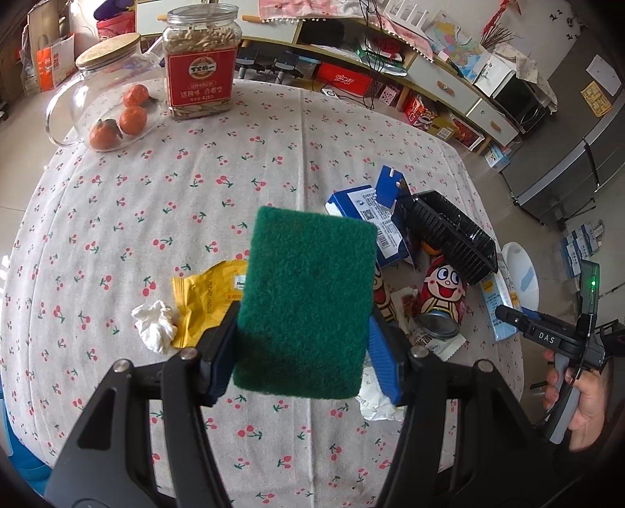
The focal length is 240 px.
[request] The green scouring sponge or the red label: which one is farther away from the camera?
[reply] The red label.
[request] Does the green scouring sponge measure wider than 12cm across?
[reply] No.
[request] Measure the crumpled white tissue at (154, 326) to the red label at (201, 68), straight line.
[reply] Around 26.9cm.
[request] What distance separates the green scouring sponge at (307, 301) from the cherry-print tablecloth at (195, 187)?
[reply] Around 18.5cm.
